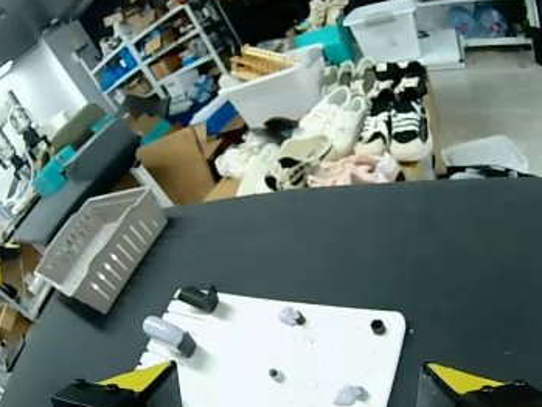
So how far away from us is the board at (x=309, y=348) in this picture (centimeters)?
From where the picture was taken, the board at (x=309, y=348) is about 27.4 centimetres away.
So how far away from us is the spot at (x=168, y=244) in this picture (centimeters)?
From where the picture was taken, the spot at (x=168, y=244) is about 54.9 centimetres away.
So how far away from us is the spot at (x=339, y=364) in this picture (centimeters)?
From where the picture was taken, the spot at (x=339, y=364) is about 24.9 centimetres away.
So how far away from us is the spot at (x=272, y=93) in this picture (centimeters)?
From where the picture was taken, the spot at (x=272, y=93) is about 123.3 centimetres away.
